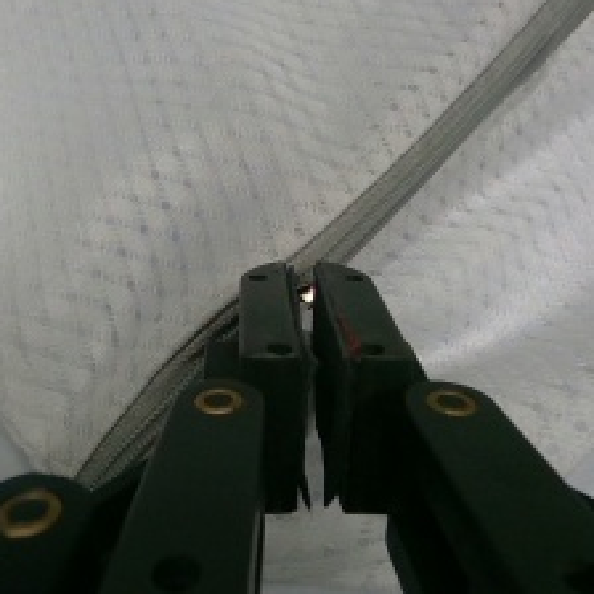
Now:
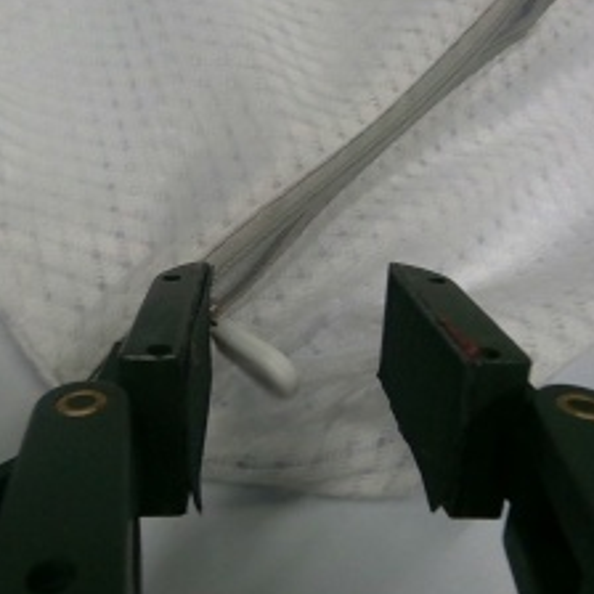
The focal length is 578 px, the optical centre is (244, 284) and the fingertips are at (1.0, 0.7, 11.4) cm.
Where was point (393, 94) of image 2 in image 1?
[407, 139]
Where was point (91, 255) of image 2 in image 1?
[79, 331]
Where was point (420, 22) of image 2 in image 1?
[435, 60]
